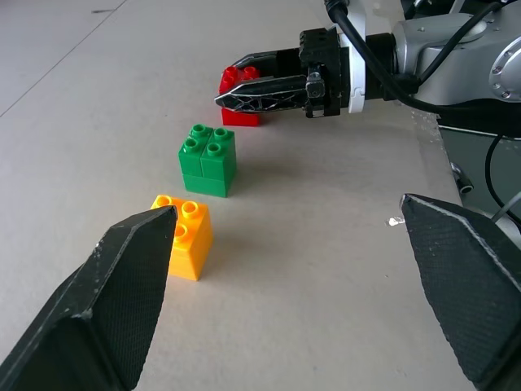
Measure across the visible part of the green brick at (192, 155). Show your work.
True size ≈ 3.6 cm
Edge pixels: (188, 174), (199, 124)
Size in the image = √((199 - 188)² + (174 - 124)²) = 51 px
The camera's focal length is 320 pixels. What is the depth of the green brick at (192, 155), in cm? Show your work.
Distance from the camera = focal length · true size / size in the image = 320 · 3.6 / 51 = 22.6 cm
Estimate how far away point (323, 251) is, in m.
0.200
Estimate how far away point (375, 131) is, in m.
0.275
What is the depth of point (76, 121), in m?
0.279
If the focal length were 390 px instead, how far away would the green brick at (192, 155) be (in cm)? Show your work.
Distance from the camera = focal length · true size / size in the image = 390 · 3.6 / 51 = 27.5 cm
